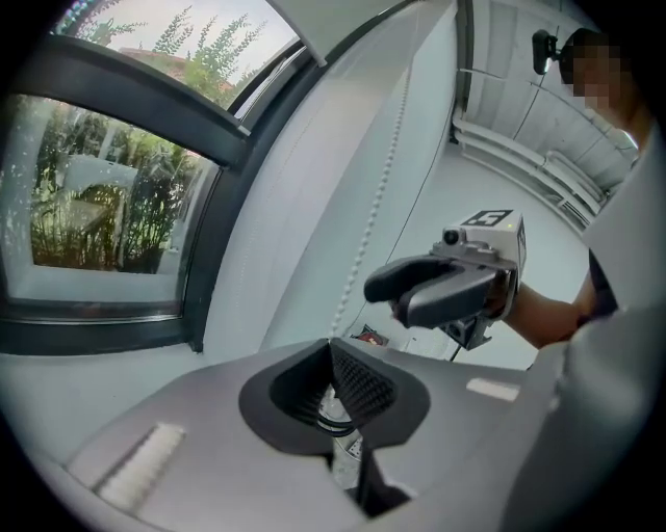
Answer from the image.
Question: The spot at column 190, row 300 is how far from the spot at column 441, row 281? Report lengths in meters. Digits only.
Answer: 0.610

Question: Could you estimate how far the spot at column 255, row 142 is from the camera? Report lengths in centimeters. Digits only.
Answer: 28.4

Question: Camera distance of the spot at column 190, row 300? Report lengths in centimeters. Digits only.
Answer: 39.9

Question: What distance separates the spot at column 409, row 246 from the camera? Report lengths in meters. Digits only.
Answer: 1.435

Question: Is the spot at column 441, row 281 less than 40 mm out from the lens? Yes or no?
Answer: no

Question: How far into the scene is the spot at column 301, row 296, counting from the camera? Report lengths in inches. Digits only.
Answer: 11.3

